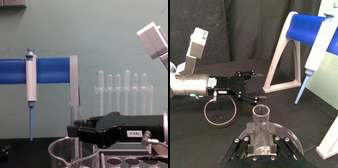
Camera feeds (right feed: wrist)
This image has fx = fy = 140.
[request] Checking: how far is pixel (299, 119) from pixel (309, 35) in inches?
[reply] Straight line: 9.5 inches.
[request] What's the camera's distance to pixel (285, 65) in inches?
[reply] I'd say 35.3 inches.
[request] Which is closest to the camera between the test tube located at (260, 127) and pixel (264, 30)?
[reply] It's the test tube located at (260, 127).
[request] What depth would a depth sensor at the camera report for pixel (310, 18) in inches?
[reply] Pixel (310, 18) sits about 14.1 inches away.
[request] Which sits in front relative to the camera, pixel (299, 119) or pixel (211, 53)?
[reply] Pixel (299, 119) is in front.
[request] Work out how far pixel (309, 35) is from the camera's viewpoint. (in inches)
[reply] Close to 14.0 inches.
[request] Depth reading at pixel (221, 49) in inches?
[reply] About 28.6 inches from the camera.
